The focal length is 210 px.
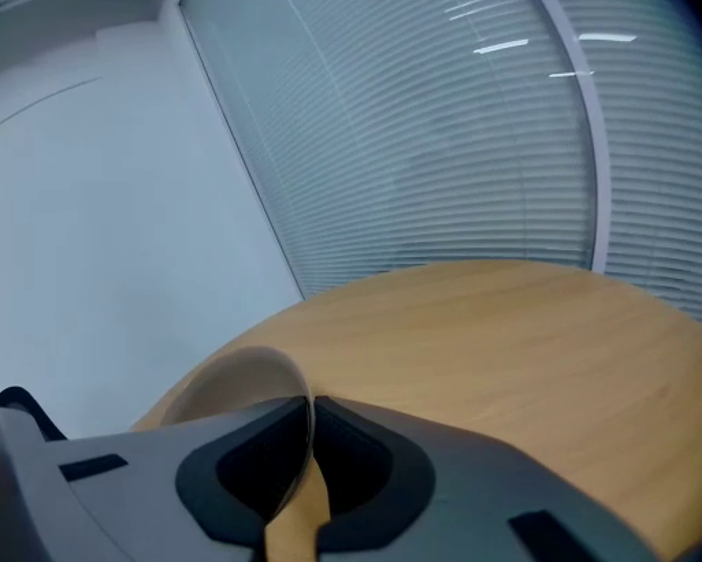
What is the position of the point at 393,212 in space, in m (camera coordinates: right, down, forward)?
(0.120, -0.190, 0.566)

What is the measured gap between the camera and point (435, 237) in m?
0.532

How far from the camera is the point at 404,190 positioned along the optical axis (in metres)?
0.518

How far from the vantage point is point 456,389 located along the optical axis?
0.211m

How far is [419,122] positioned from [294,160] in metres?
0.430

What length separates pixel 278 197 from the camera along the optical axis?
781 millimetres

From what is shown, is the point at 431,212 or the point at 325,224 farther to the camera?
the point at 325,224

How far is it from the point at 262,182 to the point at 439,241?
2.399 ft

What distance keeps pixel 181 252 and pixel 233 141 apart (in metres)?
0.541

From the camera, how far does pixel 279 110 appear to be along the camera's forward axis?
0.559 meters

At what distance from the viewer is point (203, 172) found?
0.704 metres

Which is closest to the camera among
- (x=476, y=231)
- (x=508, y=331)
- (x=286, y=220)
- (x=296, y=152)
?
(x=508, y=331)

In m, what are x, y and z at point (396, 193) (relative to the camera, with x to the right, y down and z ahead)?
(0.124, -0.233, 0.533)

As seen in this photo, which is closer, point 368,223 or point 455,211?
point 455,211

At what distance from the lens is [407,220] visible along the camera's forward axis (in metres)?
0.555

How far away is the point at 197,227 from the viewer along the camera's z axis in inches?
28.15

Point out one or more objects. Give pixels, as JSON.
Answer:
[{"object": "bowl wall", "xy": [240, 382]}]

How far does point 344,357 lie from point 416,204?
1.391 ft
